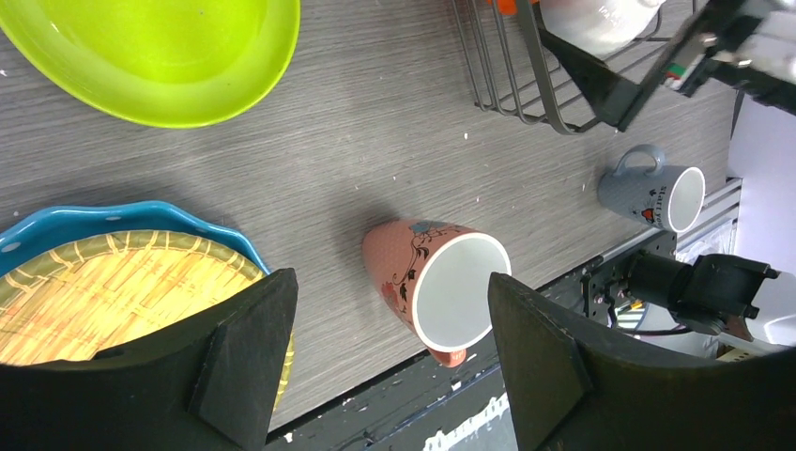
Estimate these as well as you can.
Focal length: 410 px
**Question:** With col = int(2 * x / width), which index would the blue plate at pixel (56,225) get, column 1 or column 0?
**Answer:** Column 0.

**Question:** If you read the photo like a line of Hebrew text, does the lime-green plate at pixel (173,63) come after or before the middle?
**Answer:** After.

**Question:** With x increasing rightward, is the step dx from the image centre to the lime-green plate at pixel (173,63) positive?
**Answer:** No.

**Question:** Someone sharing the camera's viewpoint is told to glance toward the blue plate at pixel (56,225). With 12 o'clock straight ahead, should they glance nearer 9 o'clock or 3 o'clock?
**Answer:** 9 o'clock.

